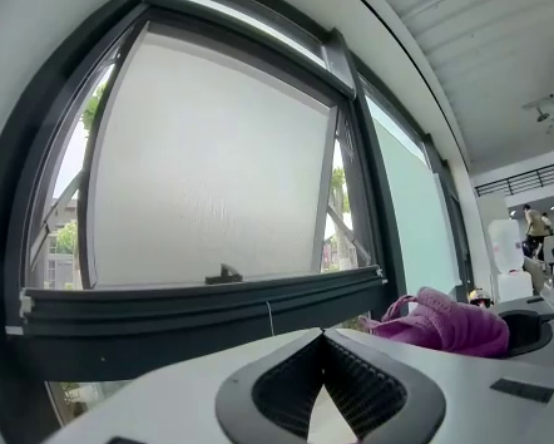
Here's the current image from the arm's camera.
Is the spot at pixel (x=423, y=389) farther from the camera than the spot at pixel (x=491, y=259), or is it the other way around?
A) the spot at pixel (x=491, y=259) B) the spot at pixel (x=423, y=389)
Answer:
A
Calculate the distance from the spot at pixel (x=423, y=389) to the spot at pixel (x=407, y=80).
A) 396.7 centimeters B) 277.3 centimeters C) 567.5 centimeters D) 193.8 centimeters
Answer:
D
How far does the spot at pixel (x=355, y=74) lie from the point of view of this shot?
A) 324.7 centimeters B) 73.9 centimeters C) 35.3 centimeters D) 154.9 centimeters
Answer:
B
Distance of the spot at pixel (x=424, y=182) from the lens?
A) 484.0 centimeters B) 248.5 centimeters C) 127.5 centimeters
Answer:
C
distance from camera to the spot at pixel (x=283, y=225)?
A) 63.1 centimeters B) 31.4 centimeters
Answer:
A
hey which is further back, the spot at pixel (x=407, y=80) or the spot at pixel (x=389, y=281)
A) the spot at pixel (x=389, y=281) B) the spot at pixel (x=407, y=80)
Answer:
B
